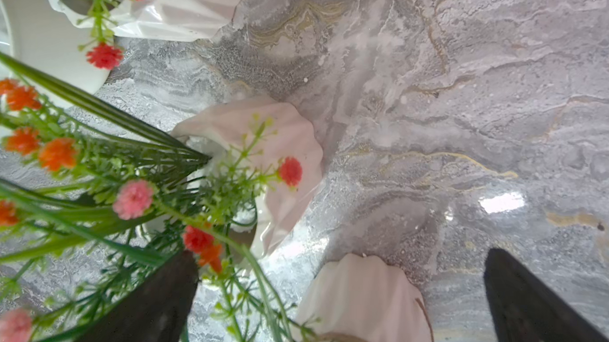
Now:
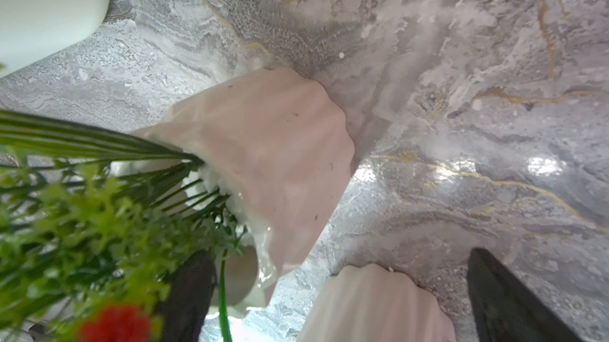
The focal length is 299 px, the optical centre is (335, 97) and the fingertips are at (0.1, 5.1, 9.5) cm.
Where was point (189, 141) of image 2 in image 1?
[203, 129]
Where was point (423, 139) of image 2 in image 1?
[372, 133]
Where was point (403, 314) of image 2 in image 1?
[375, 292]
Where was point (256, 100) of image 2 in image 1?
[246, 110]
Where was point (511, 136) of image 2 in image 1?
[430, 118]
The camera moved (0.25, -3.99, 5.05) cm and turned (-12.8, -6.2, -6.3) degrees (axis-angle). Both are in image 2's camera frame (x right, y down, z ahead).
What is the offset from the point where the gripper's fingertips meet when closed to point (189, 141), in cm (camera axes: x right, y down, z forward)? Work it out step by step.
Match in image 1: (203, 129)
Lens distortion: small
Without the rotation = (203, 129) rotated by (12.8, 6.2, 6.3) degrees = (240, 50)
Parallax in y = 50 − 141 = -91 px
Pixels from centre = 50 − 97 = -47 px
Depth = (focal length × move down − pixels from centre × move ahead) ÷ parallax = (299 × (-3.99) − (-47) × 5.05) ÷ (-91) = (-1193.01 − (-237.35)) ÷ (-91) = -955.66 ÷ (-91) = 10.5 cm
Right of the camera = (x − centre x) × depth ÷ focal length = (189 − 335) × 10.5 ÷ 299 = -5.1 cm
Down from the camera = (y − centre y) × depth ÷ focal length = (141 − 97) × 10.5 ÷ 299 = 1.5 cm
Offset = (right, down, depth) − fingertips = (-5.1, 1.5, 10.5) − (0.1, 5.1, 9.5) = (-5.2, -3.6, 1.0) cm
Between the fingers? no
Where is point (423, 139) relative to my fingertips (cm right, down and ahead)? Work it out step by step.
Match in image 1: (372, 133)
Lens distortion: small
Without the rotation = (372, 133) rotated by (12.8, 6.2, 6.3) degrees = (405, 72)
Parallax in y = 72 − 139 = -67 px
Pixels from centre = 72 − 97 = -25 px
Depth = (focal length × move down − pixels from centre × move ahead) ÷ parallax = (299 × (-3.99) − (-25) × 5.05) ÷ (-67) = (-1193.01 − (-126.25)) ÷ (-67) = -1066.76 ÷ (-67) = 15.9 cm
Right of the camera = (x − centre x) × depth ÷ focal length = (423 − 335) × 15.9 ÷ 299 = 4.7 cm
Down from the camera = (y − centre y) × depth ÷ focal length = (139 − 97) × 15.9 ÷ 299 = 2.2 cm
Offset = (right, down, depth) − fingertips = (4.7, 2.2, 15.9) − (0.1, 5.1, 9.5) = (4.6, -2.9, 6.4) cm
Between the fingers? no
